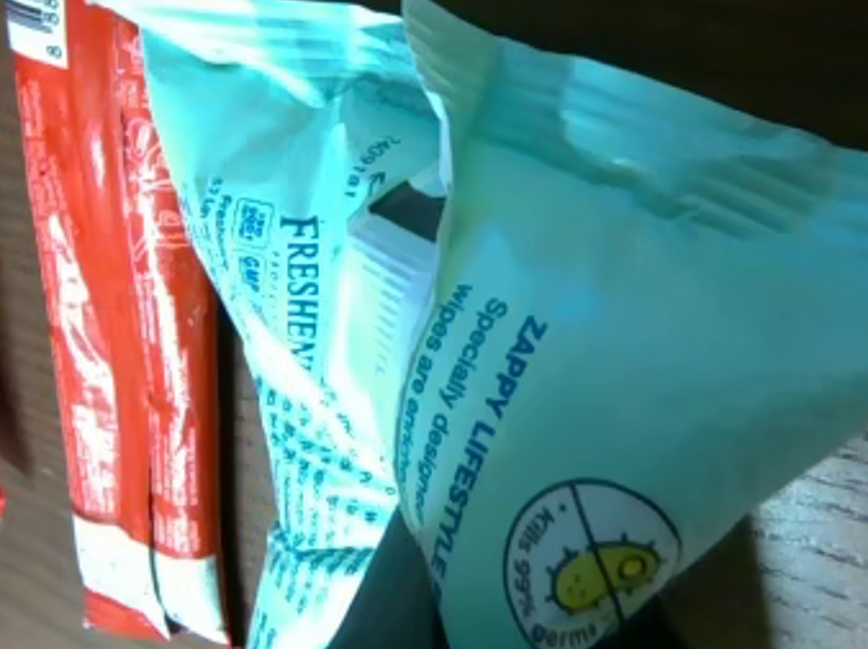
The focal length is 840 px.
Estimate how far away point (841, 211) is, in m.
0.069
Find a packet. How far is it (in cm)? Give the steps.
Location: (694, 280)
Edges: (431, 578), (591, 63)
Apparent size = sqrt((591 - 431)^2 + (578 - 63)^2) = 539 px
Real size: about 4.7 cm
Depth = focal length * real size / apparent size = 840 * 4.7 / 539 = 7.3 cm
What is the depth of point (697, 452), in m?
0.064
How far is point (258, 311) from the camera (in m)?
0.086
